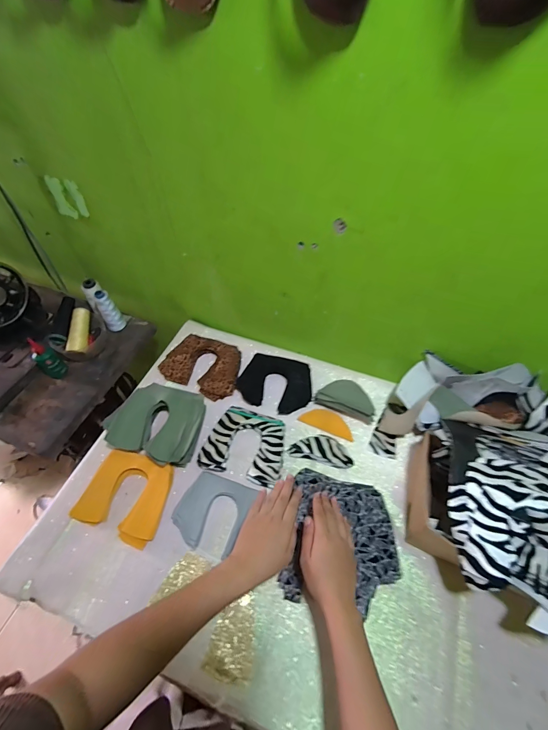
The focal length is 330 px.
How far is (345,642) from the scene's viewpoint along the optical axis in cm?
37.8

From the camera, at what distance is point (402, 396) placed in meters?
0.624

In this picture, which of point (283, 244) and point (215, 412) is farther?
point (215, 412)

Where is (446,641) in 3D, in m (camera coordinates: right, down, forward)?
(0.246, 0.396, 0.474)

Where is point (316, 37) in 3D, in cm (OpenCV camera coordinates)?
(4.4, -34.7, 34.2)

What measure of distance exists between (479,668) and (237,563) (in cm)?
37.0

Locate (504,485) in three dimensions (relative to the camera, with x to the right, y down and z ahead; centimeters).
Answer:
(31.7, 16.6, 45.5)

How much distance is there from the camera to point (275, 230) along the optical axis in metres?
0.556

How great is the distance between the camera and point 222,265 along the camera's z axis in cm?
67.5

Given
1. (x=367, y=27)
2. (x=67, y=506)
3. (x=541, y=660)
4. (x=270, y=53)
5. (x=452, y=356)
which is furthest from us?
(x=452, y=356)

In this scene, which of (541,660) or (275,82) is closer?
(275,82)

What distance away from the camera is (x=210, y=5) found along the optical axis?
0.355 m

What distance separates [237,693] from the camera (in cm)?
44.3

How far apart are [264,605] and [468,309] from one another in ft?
1.961

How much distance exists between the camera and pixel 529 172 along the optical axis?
0.389m

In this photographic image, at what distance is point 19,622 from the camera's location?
1.211 meters

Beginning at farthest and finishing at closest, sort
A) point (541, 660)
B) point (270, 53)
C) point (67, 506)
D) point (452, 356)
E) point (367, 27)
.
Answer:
point (452, 356) > point (67, 506) > point (541, 660) > point (270, 53) > point (367, 27)

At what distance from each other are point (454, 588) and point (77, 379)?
0.842 m

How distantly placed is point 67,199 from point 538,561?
1016 mm

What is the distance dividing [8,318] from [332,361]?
2.430 ft

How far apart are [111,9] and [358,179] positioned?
36.5 cm

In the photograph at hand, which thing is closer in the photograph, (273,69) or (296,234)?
(273,69)

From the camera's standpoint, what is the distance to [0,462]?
127.5 centimetres
